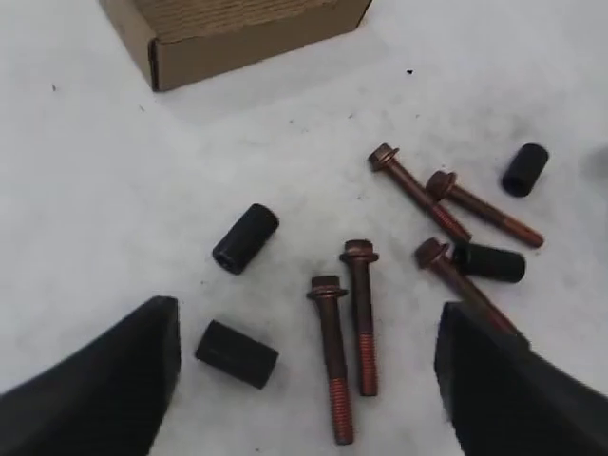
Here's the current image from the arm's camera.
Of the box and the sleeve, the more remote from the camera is the box.
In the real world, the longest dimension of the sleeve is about 0.03 m.
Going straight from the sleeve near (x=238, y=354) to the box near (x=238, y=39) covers 0.17 m.
